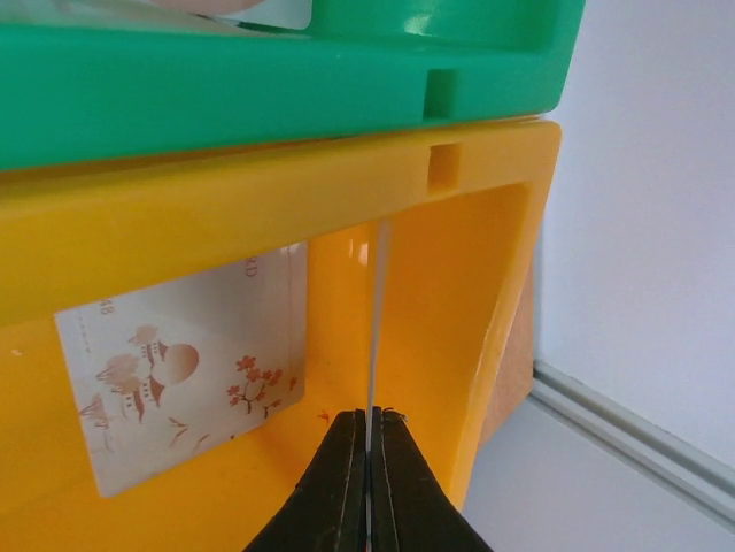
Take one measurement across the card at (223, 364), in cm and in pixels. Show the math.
Actual size ≈ 6.4 cm
Opposite edges: (77, 406), (304, 341)
Size in pixels = √((304 - 77)² + (406 - 341)²) = 236 px
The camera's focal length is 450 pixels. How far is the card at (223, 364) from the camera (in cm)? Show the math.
Depth = focal length · actual size / size in pixels = 450 · 6.4 / 236 = 12.2 cm
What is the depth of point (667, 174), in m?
0.220
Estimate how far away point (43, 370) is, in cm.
11.3
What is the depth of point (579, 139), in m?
0.247
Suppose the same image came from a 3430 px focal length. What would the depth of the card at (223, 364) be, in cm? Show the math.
Depth = focal length · actual size / size in pixels = 3430 · 6.4 / 236 = 93.0 cm
